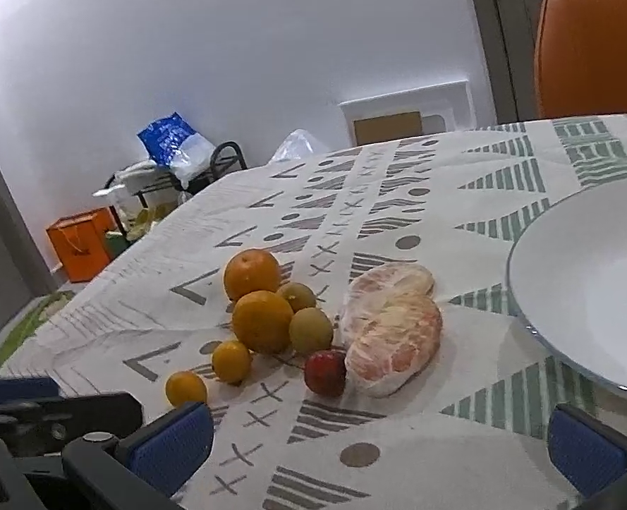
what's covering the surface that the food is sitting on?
it's a light tablecloth with green and grey patterns like triangles, stripes and dots.
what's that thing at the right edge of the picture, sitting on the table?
it's a round white dish with a thin dark rim, partly cut off by the edge of the photo.
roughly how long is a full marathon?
about 42 km, or 26 miles
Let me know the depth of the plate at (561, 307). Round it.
approximately 24 centimetres
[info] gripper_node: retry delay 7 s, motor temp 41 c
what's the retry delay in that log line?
7 s
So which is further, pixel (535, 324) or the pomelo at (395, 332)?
the pomelo at (395, 332)
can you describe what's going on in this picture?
a bunch of fruit is grouped together on a table with a patterned cloth, including round orange ones and some peeled citrus pieces. dark gripper fingers with blue pads poke in at the bottom corners. behind the table there's a pale wall and a cart with bags on it.
